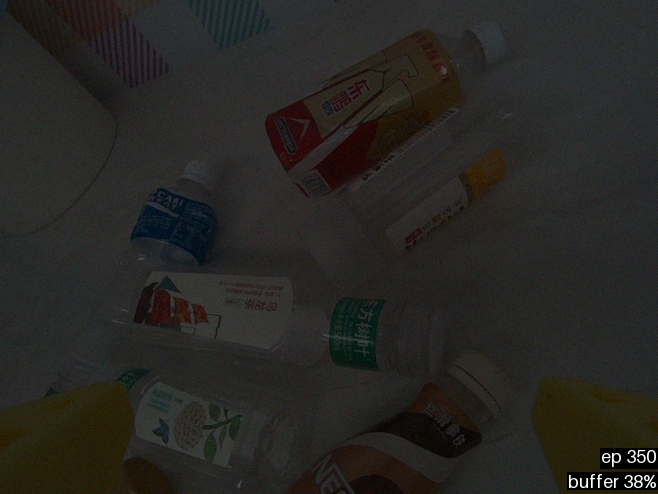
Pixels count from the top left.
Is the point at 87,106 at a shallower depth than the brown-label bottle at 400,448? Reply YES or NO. NO
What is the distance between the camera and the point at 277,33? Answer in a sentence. From where the picture was taken, the point at 277,33 is about 50.2 cm away.
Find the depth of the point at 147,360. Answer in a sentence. The point at 147,360 sits 33.7 cm from the camera.
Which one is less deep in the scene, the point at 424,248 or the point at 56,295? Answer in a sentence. Of the point at 424,248 and the point at 56,295, the one in front from the camera's view is the point at 424,248.
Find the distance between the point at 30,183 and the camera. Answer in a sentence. Judging by eye, the point at 30,183 is 47.2 cm from the camera.
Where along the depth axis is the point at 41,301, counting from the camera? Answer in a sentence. The photo places the point at 41,301 at a depth of 44.7 cm.
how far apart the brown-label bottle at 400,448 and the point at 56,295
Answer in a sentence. Taking depth into account, the brown-label bottle at 400,448 and the point at 56,295 are 41.9 cm apart.
